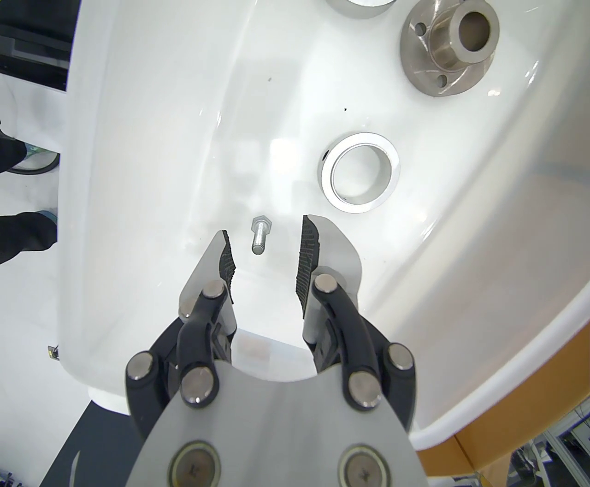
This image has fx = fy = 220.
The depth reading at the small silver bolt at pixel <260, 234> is 150 mm.
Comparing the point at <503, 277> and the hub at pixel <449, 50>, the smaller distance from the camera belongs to the hub at pixel <449, 50>.
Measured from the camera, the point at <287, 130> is 137 mm away.
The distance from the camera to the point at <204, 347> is 66 mm.
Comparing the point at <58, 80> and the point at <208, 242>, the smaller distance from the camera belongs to the point at <208, 242>.
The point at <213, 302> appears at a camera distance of 82 mm.
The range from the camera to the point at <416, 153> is 141 mm.
